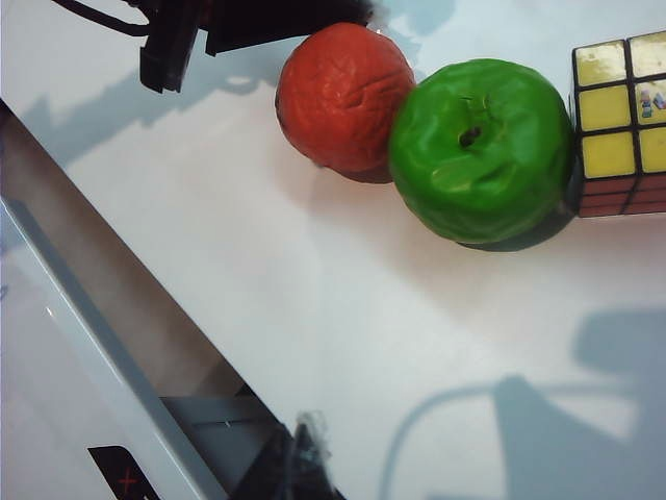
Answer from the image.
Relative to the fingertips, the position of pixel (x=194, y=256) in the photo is higher.
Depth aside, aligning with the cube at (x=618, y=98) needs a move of 11.2 cm to the right and 3.6 cm up.
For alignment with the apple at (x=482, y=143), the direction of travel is right.
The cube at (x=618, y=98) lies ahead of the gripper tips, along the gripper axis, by 12.3 cm.
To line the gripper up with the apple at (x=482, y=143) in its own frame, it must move 2.0 cm up.
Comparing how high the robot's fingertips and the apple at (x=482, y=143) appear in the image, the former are lower.
